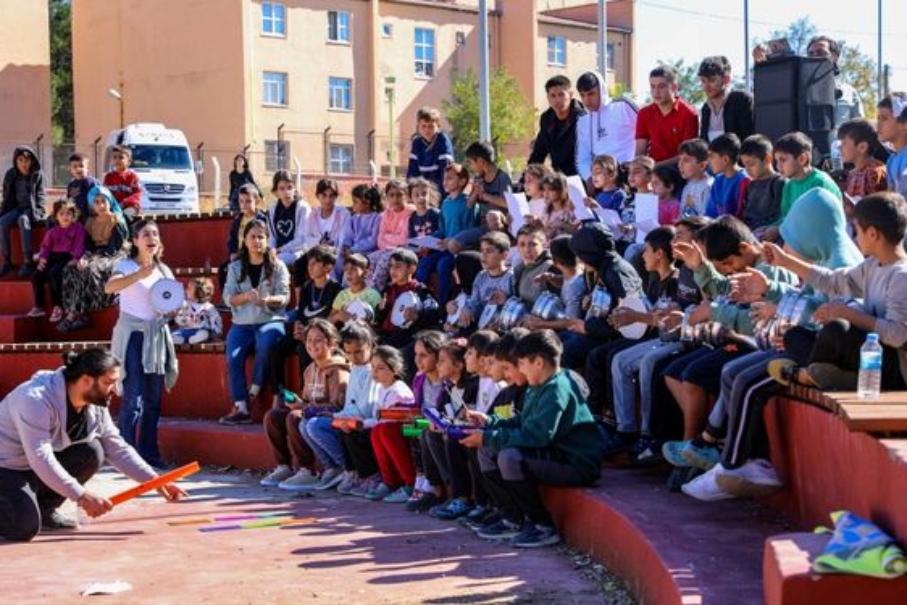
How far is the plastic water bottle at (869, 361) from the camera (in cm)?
610.9
